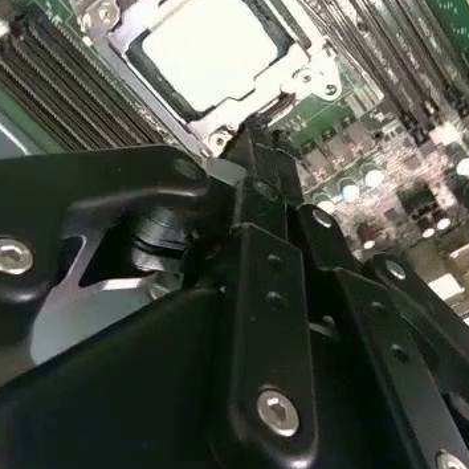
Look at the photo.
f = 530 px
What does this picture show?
A black robotic gripper is held over a green circuit board with a bright square processor in a metal frame and rows of long slots.
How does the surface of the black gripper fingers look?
It is smooth and dark with a slight sheen, dotted with screws and small round pins.
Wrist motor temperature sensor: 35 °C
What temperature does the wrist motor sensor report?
35 °C
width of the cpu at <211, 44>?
approximately 4.3 cm
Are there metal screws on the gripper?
Yes, there are several.
